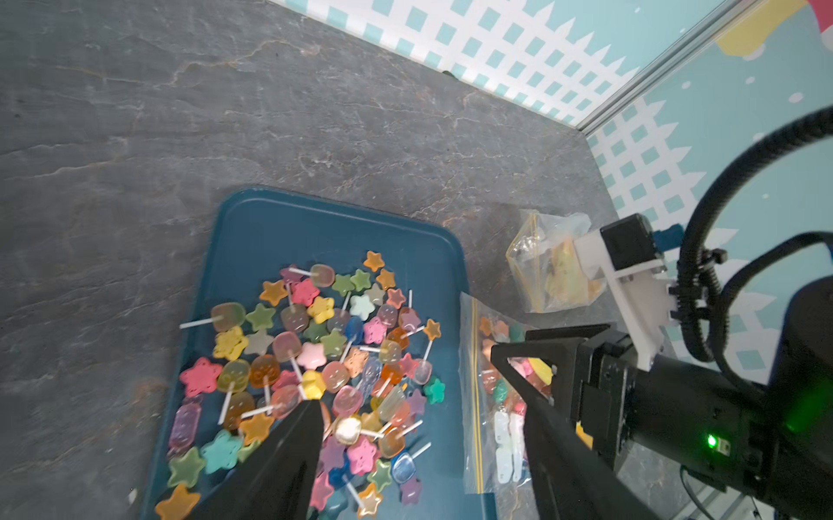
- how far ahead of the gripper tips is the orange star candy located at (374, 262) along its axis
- 21.2 centimetres
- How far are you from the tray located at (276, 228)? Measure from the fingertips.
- 24.2 centimetres
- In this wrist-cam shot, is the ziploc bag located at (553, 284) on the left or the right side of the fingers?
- right
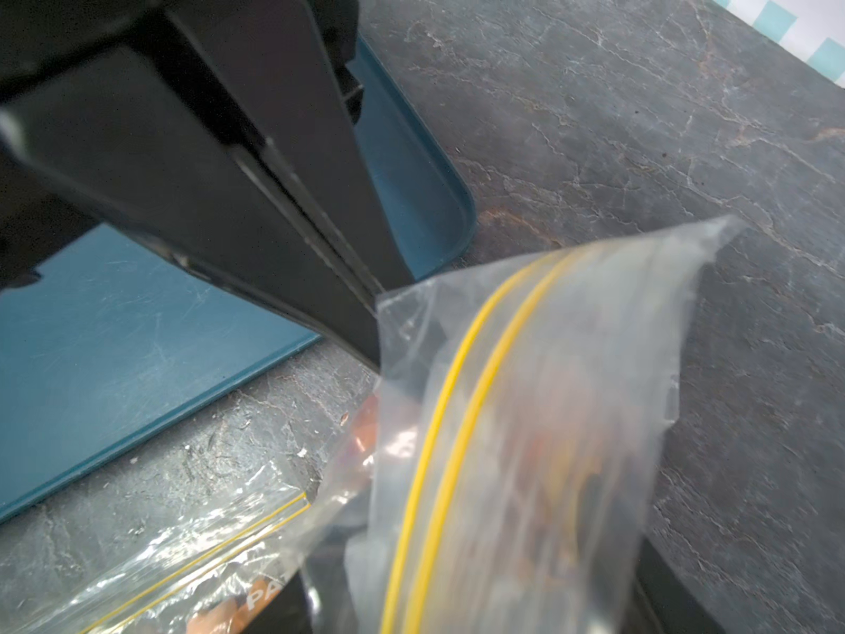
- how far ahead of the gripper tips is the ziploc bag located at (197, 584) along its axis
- 2.8 centimetres
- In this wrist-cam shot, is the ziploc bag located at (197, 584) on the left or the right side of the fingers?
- left
